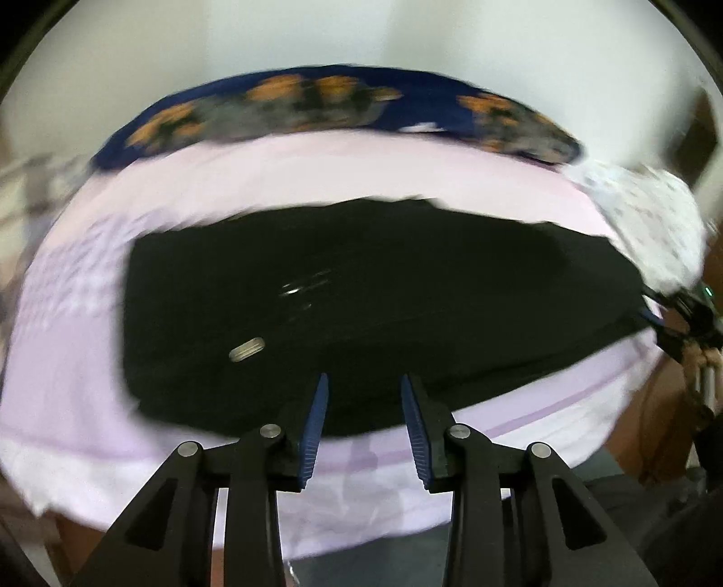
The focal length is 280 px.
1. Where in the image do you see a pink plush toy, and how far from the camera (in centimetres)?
Not in view
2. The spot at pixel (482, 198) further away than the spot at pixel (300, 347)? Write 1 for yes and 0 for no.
1
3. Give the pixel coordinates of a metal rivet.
(246, 350)
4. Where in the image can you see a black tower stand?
No black tower stand in this image
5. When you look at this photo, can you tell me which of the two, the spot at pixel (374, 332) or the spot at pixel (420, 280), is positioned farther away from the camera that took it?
spot at pixel (420, 280)
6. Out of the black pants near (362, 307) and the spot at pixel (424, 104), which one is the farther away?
spot at pixel (424, 104)
